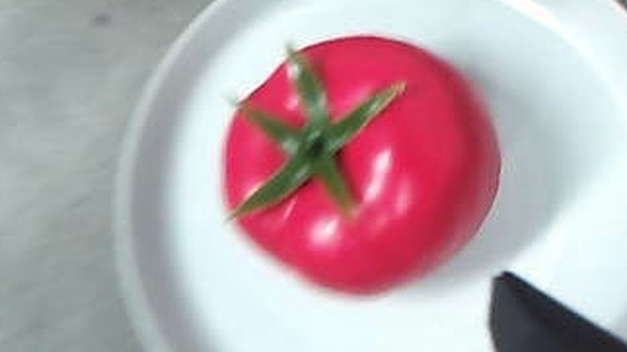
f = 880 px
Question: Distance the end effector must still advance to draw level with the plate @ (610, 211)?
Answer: 13.7 cm.

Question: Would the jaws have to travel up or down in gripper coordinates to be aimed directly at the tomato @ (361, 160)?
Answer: Down.

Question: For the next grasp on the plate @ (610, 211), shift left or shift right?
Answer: Right.

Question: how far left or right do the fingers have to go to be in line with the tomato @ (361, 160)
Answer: Right 3.4 cm.

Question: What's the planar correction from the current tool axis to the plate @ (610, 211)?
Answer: Right 11.6 cm, down 6.1 cm.

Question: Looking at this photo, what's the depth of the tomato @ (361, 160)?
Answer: 24.3 cm.

